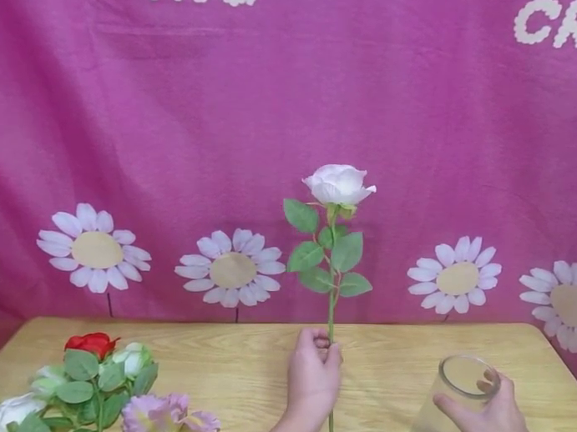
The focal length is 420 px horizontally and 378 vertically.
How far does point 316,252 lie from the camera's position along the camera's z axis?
1.646ft

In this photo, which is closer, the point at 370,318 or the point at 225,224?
the point at 225,224

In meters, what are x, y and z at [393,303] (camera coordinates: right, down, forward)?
(0.198, 0.183, 0.772)

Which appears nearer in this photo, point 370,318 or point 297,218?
point 297,218

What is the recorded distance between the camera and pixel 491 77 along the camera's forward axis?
581 mm

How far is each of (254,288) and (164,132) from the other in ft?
1.12

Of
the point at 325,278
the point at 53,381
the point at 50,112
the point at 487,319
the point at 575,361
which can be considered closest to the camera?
the point at 325,278

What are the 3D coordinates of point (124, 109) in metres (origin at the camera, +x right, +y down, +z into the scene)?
(-0.211, -0.153, 0.553)

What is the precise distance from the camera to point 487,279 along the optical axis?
74.6 cm

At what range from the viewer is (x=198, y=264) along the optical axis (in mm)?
697

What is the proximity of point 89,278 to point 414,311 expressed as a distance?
588 mm

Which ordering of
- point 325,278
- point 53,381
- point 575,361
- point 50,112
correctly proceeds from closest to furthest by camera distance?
point 325,278 < point 50,112 < point 53,381 < point 575,361

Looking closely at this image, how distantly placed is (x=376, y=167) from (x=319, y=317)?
35.7 centimetres

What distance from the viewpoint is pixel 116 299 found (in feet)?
2.52

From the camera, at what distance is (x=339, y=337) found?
0.77 meters

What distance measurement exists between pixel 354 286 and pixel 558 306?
0.46 meters

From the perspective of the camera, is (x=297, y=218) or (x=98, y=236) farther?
(x=98, y=236)

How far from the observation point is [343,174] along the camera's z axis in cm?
51.1

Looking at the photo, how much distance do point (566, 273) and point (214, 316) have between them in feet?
2.07

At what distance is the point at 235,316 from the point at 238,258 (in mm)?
150

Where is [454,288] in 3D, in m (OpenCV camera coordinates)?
(0.299, 0.145, 0.739)

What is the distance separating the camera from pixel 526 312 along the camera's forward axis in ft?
2.59

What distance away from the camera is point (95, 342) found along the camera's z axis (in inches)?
27.02
